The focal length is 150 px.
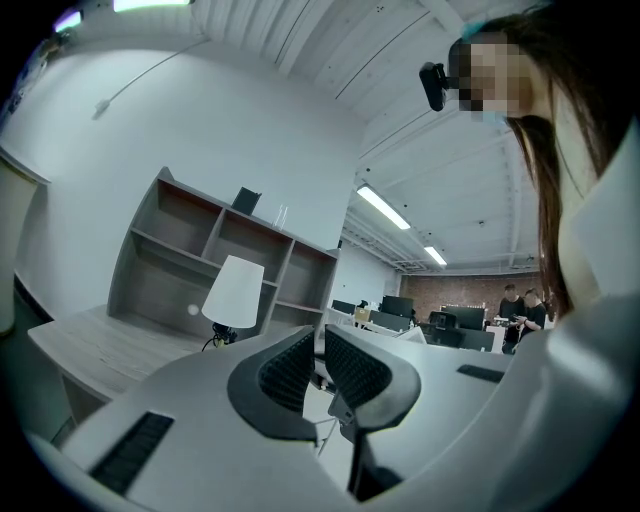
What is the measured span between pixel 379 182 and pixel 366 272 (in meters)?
3.148

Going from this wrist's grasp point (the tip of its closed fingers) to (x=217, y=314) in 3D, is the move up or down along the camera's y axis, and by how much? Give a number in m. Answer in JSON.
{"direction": "down", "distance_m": 0.088}

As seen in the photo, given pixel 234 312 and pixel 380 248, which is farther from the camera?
pixel 380 248

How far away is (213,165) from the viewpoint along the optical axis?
586mm

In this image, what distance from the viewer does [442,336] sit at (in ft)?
4.038

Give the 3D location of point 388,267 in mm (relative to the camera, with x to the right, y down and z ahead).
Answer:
(2496, 453, 5171)

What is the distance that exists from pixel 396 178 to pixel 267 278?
7.789 feet

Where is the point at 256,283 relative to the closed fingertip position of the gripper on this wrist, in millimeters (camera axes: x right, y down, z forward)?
(-174, 22, 268)

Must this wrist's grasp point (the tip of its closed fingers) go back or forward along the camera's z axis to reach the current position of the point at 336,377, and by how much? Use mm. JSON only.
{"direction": "back", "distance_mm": 19}

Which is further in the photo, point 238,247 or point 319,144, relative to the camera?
point 319,144

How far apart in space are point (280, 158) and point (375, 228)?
132.35 inches

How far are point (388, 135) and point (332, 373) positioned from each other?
2.190 metres

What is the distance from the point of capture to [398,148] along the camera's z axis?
1.561m

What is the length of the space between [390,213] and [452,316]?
5.448 ft

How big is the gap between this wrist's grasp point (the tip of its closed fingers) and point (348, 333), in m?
0.020

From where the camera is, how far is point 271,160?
2.458 feet

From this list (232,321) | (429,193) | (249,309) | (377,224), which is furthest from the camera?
(377,224)

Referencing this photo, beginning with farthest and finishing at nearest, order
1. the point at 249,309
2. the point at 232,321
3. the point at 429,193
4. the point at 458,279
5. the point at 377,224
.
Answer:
the point at 458,279 > the point at 377,224 > the point at 429,193 > the point at 249,309 > the point at 232,321

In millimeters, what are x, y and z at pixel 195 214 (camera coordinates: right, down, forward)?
(-524, -172, 523)

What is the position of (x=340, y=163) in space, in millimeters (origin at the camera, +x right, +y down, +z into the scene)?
(159, -695, 1036)

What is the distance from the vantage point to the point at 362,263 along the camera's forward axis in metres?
4.755

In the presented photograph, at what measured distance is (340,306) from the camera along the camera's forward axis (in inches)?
138.10

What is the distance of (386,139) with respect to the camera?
59.13 inches

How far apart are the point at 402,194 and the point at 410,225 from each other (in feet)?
1.843

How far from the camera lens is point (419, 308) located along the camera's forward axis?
4.878 meters

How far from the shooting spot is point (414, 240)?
134.05 inches

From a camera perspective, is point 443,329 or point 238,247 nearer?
point 238,247
